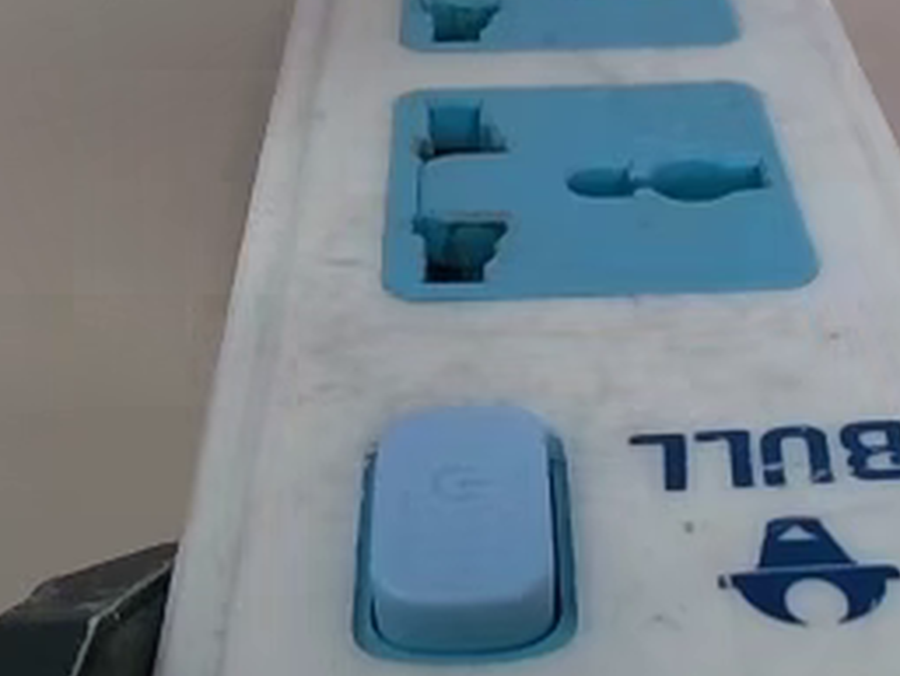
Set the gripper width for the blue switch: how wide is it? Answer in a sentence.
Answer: The width across the blue switch works out to 1.1 centimetres.
